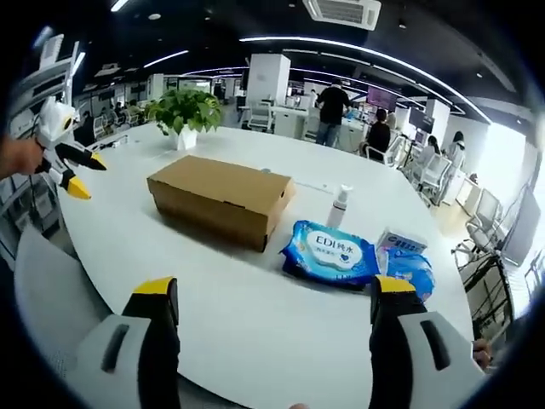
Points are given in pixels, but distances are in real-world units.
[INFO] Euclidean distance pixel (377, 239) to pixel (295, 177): 34.3 centimeters
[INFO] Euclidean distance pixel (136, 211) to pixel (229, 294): 32.7 centimeters
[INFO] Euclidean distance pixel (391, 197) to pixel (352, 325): 55.2 centimeters
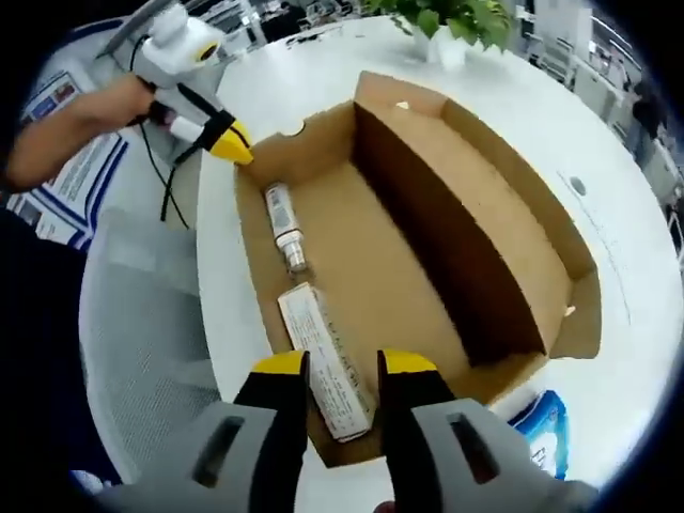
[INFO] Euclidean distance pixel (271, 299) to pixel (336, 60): 69.1 centimeters
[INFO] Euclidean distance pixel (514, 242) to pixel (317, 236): 19.3 centimeters
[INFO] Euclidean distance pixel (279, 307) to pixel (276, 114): 40.9 centimeters
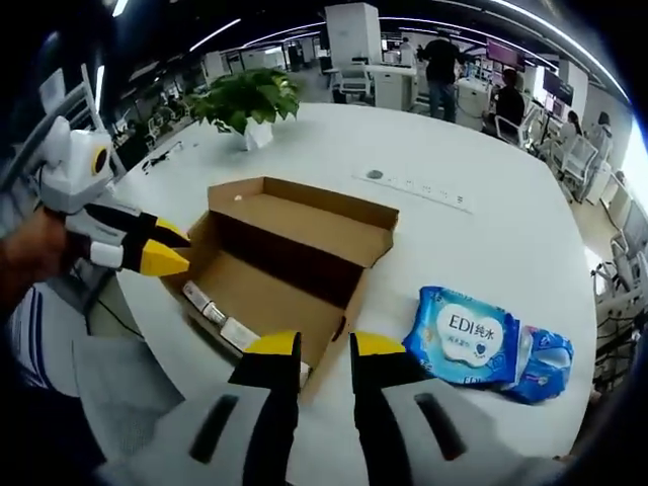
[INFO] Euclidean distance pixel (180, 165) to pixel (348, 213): 82.3 centimeters
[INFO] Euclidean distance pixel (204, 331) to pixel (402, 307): 31.3 centimeters
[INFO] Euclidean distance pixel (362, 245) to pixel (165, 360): 38.7 centimeters
